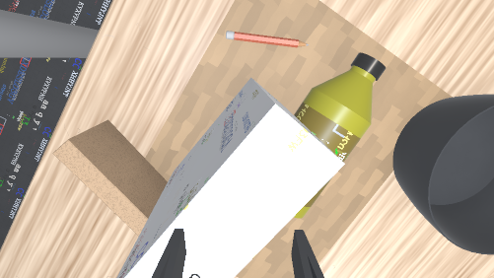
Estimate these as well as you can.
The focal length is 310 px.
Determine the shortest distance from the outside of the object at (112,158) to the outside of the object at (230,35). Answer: 15.7 cm.
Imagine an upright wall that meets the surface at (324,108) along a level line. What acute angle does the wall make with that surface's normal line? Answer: 38°.
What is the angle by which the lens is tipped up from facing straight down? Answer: 14°.
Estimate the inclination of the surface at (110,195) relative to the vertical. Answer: 90°.
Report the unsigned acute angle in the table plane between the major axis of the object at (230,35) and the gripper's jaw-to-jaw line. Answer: 6°.
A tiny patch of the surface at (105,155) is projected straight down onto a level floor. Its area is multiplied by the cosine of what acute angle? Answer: 90°.
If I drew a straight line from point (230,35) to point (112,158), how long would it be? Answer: 17.0 cm.
